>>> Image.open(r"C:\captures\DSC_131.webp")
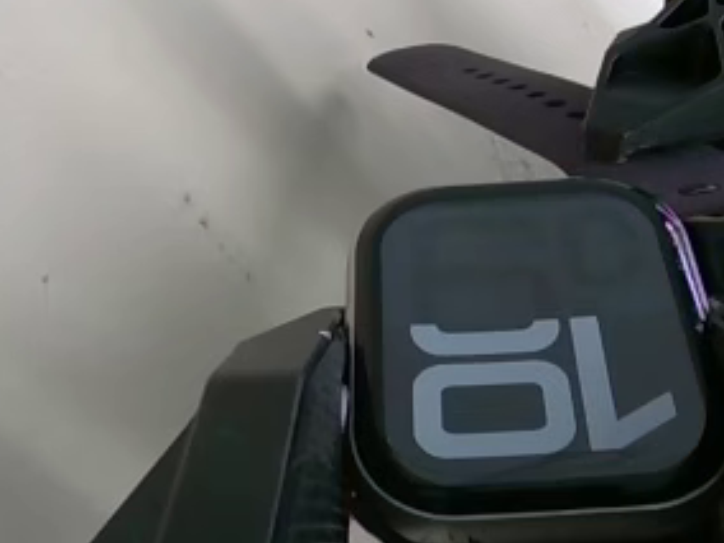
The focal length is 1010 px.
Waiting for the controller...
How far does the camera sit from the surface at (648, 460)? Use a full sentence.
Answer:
The z-distance from the camera to the surface at (648, 460) is 8.3 centimetres.
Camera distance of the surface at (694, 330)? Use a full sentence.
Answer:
The surface at (694, 330) sits 9.1 centimetres from the camera.
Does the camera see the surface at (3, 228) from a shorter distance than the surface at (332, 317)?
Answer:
No.
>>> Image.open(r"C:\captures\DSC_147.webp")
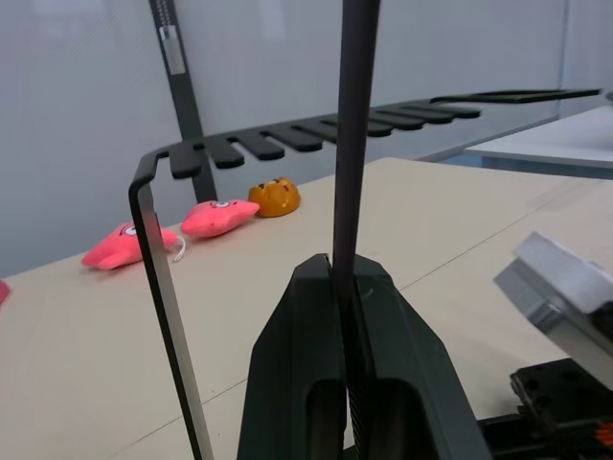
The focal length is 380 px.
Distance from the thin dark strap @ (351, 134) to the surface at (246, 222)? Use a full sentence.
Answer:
The surface at (246, 222) and the thin dark strap @ (351, 134) sit about 53.9 centimetres from each other.
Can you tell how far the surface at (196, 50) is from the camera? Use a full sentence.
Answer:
By my estimate, the surface at (196, 50) is 71.0 centimetres from the camera.
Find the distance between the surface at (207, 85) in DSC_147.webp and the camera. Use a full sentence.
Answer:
By my estimate, the surface at (207, 85) in DSC_147.webp is 73.6 centimetres from the camera.
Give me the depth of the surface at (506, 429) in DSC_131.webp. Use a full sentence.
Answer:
The depth of the surface at (506, 429) in DSC_131.webp is 8.7 centimetres.
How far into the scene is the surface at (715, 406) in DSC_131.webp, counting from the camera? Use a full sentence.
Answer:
The surface at (715, 406) in DSC_131.webp has a depth from the camera of 8.6 centimetres.
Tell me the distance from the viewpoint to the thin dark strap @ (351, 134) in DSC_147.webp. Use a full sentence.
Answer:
The distance between the camera and the thin dark strap @ (351, 134) in DSC_147.webp comes out to 5.8 centimetres.
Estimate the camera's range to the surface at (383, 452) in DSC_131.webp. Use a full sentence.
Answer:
The camera is separated from the surface at (383, 452) in DSC_131.webp by 8.7 centimetres.
